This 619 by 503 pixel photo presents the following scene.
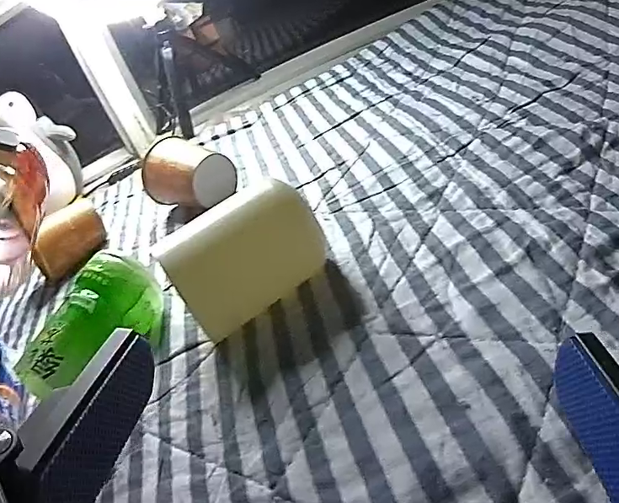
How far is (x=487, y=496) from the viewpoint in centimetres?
18.7

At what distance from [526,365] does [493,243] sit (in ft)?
0.311

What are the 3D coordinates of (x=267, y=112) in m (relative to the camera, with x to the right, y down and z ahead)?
(-0.056, -0.180, 0.660)

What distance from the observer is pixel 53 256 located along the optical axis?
0.506 metres

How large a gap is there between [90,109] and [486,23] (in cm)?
63.7

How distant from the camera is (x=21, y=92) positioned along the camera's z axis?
2.490ft

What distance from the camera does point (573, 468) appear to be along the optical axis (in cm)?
17.8

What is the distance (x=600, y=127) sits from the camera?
33.4 centimetres

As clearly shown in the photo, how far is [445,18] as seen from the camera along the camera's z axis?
0.617m

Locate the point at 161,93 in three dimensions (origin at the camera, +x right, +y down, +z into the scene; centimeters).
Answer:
(-23.0, -23.6, 74.9)

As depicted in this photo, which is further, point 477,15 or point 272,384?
point 477,15

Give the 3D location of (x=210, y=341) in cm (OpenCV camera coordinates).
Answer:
(-6.3, 5.8, 32.5)

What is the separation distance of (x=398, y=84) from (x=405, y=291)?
0.340 metres

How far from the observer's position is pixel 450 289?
287 millimetres

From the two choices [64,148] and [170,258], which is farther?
[64,148]

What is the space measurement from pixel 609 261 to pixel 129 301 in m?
0.309

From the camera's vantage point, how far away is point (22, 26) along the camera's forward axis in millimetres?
702

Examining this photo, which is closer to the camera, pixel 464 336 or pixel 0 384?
pixel 464 336

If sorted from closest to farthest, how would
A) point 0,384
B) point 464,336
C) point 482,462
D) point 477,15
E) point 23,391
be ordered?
point 482,462, point 464,336, point 0,384, point 23,391, point 477,15

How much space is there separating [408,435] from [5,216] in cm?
26.9

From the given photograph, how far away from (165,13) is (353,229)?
0.476 m

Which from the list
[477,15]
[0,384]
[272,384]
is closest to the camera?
[272,384]

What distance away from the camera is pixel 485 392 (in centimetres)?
22.5
